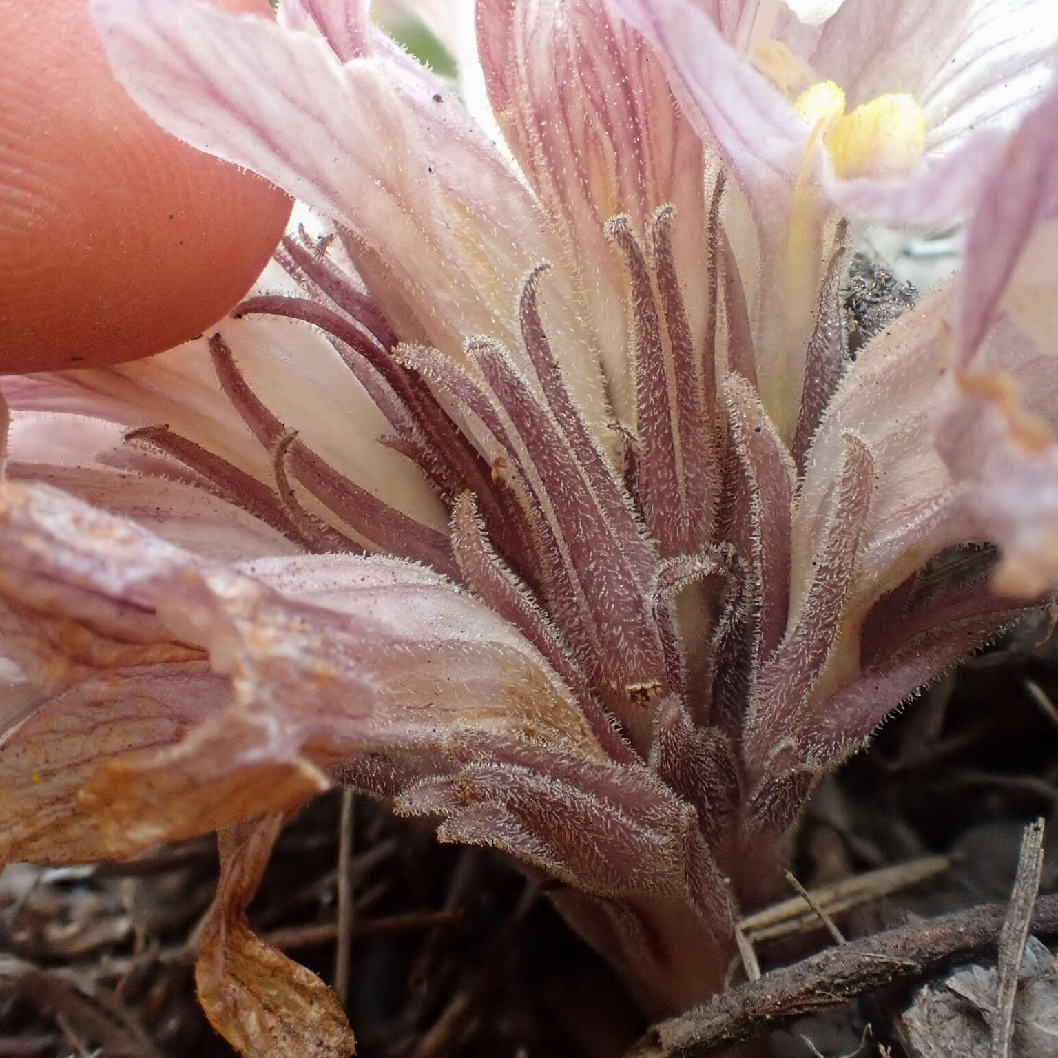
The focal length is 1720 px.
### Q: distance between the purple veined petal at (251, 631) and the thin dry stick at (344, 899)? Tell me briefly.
I'd say 3.8 cm.

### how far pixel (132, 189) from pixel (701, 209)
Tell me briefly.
They're about 2.2 cm apart.

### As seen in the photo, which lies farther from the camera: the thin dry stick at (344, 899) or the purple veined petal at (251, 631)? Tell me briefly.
I think the thin dry stick.

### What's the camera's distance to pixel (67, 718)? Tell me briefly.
It's about 6.0 cm away.

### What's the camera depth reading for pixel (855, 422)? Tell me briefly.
Its depth is about 6.3 cm.

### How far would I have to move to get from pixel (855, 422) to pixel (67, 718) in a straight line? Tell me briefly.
approx 3.0 cm

